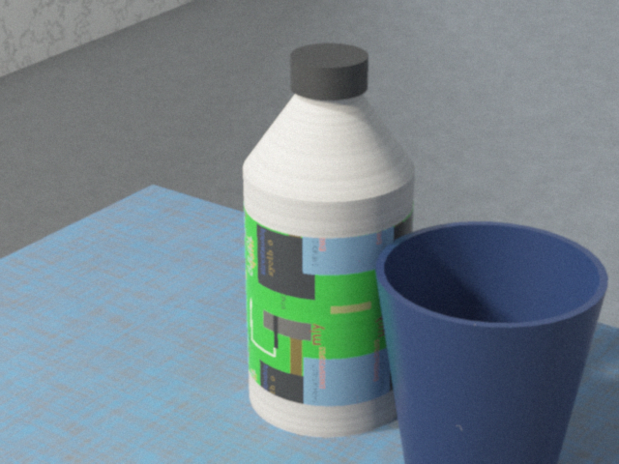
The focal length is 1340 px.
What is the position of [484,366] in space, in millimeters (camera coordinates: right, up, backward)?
(61, -47, -467)

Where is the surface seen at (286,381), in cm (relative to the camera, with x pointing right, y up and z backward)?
(-0.9, -6.0, -54.0)

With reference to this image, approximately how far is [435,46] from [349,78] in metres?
3.515

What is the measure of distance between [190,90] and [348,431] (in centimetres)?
313.5

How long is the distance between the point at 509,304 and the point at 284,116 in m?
0.118

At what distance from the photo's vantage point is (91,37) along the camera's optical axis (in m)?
4.026

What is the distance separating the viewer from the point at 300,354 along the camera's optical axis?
0.532 meters

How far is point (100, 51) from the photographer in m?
3.935

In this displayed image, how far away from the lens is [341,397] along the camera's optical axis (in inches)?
21.21

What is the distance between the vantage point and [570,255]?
1.689 ft

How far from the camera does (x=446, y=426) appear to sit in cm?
48.8

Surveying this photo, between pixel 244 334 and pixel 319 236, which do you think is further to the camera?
pixel 244 334

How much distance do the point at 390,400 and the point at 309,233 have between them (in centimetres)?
8.9

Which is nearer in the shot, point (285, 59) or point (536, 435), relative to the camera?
point (536, 435)

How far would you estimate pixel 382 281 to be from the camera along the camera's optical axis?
1.598 feet

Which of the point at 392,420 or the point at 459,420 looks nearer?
the point at 459,420

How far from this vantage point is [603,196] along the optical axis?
298.6 centimetres
